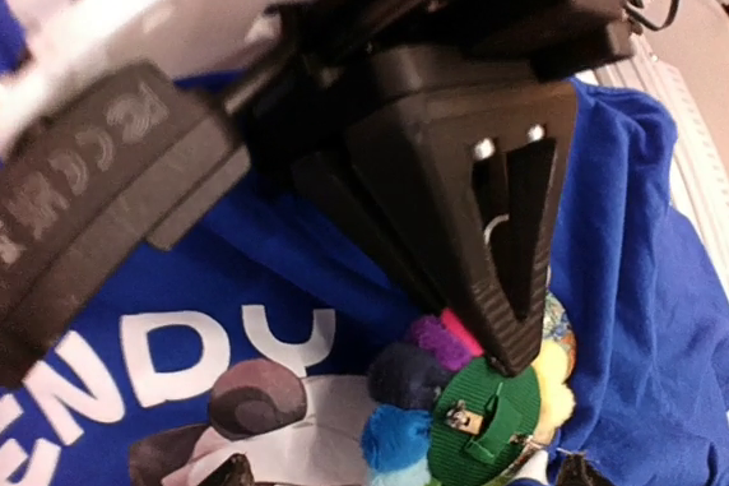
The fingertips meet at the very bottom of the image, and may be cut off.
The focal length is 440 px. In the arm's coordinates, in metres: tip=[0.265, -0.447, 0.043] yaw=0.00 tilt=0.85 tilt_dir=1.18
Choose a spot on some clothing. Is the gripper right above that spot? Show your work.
Clothing: at (650, 278)
Going straight down, the gripper lands at: (402, 482)
Offset right in the image ≈ 0.105 m
Offset up in the image ≈ 0.062 m
Image right, in the arm's axes = (cos(yaw), sin(yaw)) = (cos(0.00), sin(0.00)) = (1.000, 0.000)
Image up, in the arm's axes = (-sin(yaw), cos(yaw)) = (0.000, 1.000)
Move = offset right × image right + offset up × image up = 0.105 × (1.000, 0.000) + 0.062 × (0.000, 1.000) = (0.105, 0.062) m
New position = tip + move = (0.265, -0.447) + (0.105, 0.062) = (0.370, -0.385) m
Length of the move = √(0.105² + 0.062²) = 0.122 m
Lined up (within 0.02 m)? 0.122 ≥ 0.02, so no
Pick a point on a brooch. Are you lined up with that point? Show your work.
Brooch: at (461, 434)
Going straight down, the gripper lands at: (402, 482)
Offset right in the image ≈ 0.016 m
Offset up in the image ≈ 0.012 m
Image right, in the arm's axes = (cos(yaw), sin(yaw)) = (cos(0.00), sin(0.00)) = (1.000, 0.000)
Image up, in the arm's axes = (-sin(yaw), cos(yaw)) = (0.000, 1.000)
Move = offset right × image right + offset up × image up = 0.016 × (1.000, 0.000) + 0.012 × (0.000, 1.000) = (0.016, 0.012) m
New position = tip + move = (0.265, -0.447) + (0.016, 0.012) = (0.281, -0.435) m
Length of the move = √(0.016² + 0.012²) = 0.02000 m
Lined up (within 0.02 m)? 0.02000 ≥ 0.02, so no
